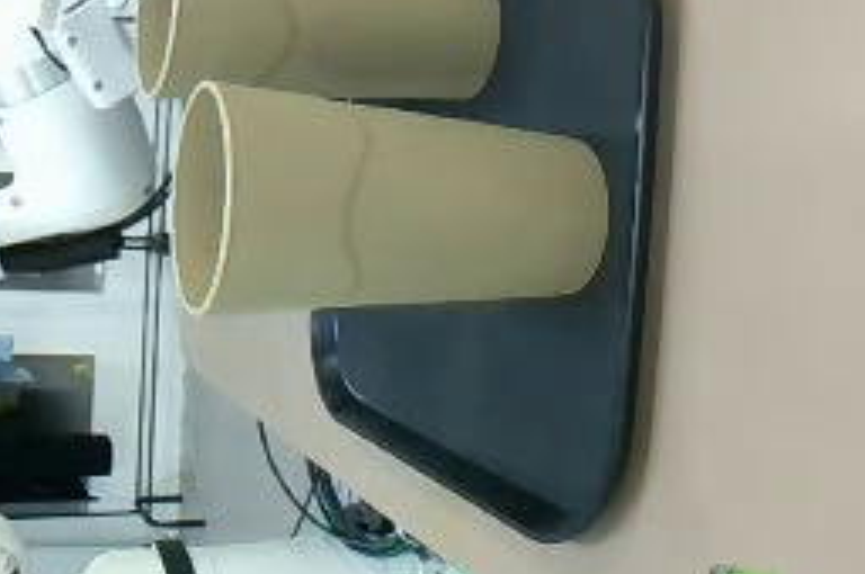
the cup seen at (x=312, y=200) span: 0.17 m
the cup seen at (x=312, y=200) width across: 0.07 m
